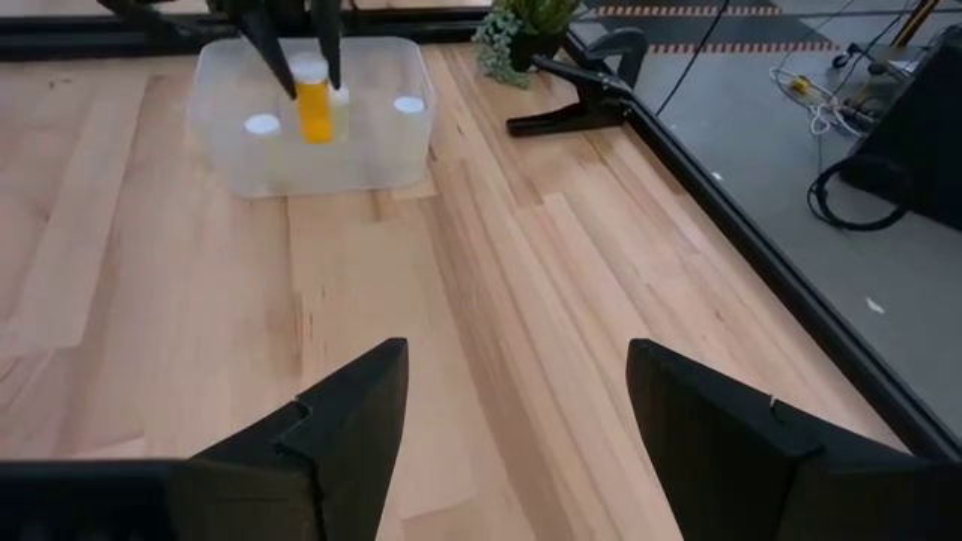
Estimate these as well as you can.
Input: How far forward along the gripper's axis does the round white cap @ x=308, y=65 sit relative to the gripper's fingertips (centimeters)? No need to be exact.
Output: 26
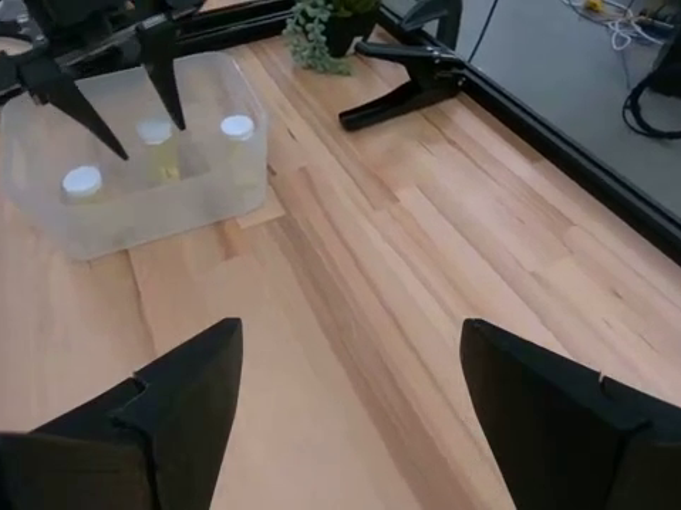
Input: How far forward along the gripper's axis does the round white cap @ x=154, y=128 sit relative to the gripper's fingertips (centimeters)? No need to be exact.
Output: 29
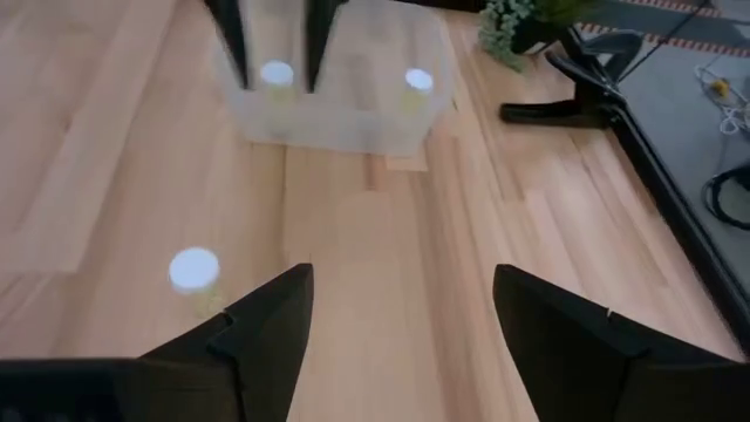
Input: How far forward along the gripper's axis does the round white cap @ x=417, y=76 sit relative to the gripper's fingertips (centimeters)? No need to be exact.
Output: 27
